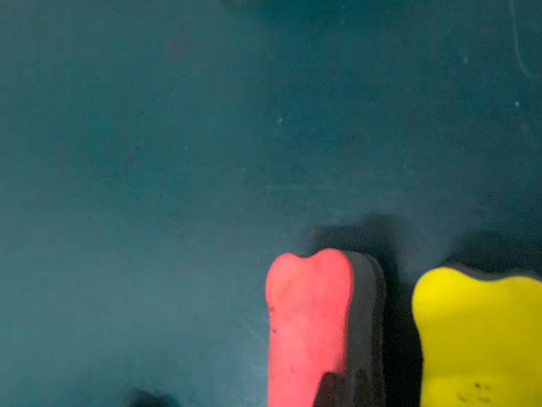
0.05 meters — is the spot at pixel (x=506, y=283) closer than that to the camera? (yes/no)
no

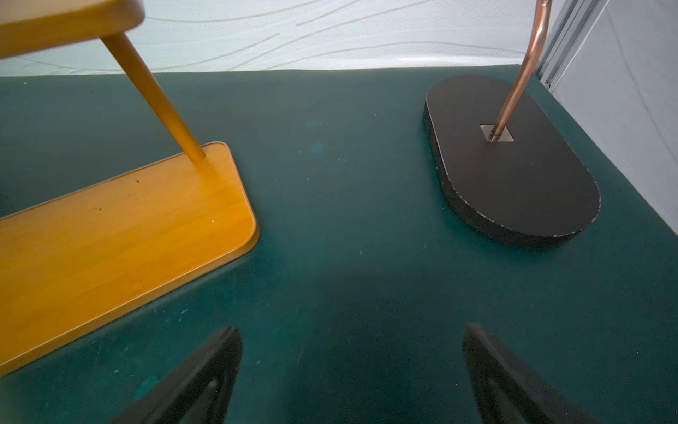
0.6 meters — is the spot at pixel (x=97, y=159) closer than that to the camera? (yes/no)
yes

